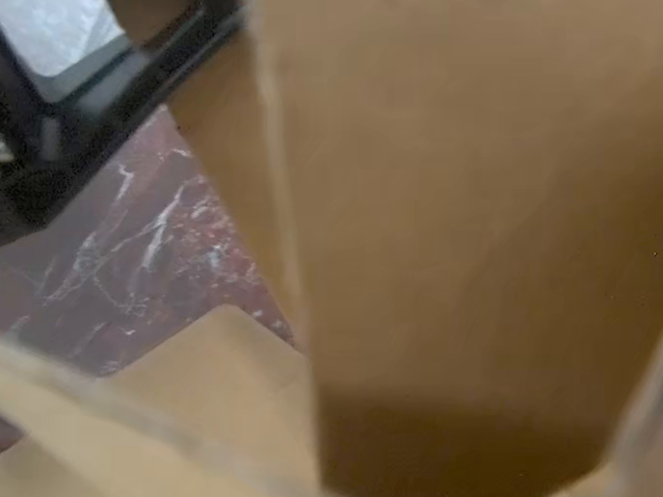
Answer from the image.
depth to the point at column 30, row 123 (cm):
17
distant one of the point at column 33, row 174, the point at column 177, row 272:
point at column 177, row 272
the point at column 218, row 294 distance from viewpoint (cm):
31
